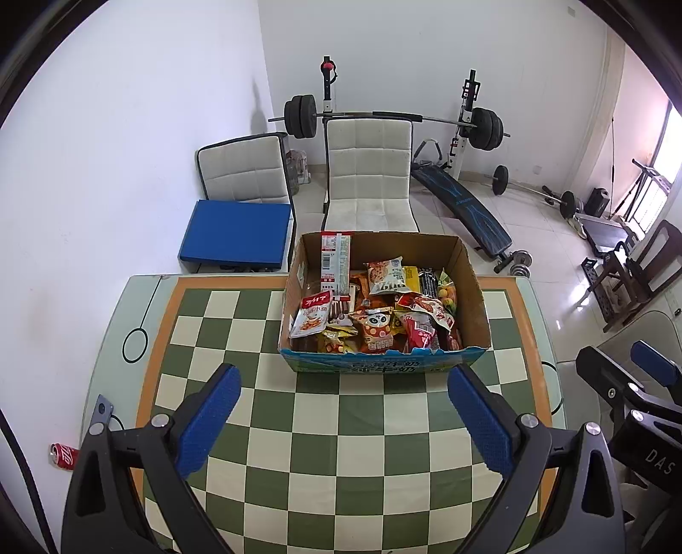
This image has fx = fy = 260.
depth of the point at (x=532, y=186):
193.8 cm.
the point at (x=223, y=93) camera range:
95.2 cm.
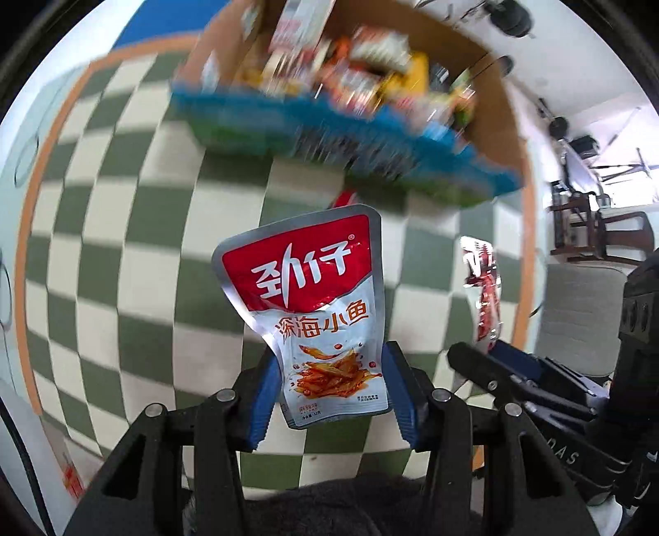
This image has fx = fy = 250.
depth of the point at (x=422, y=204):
29.4 cm.
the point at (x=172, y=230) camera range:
23.6 cm.
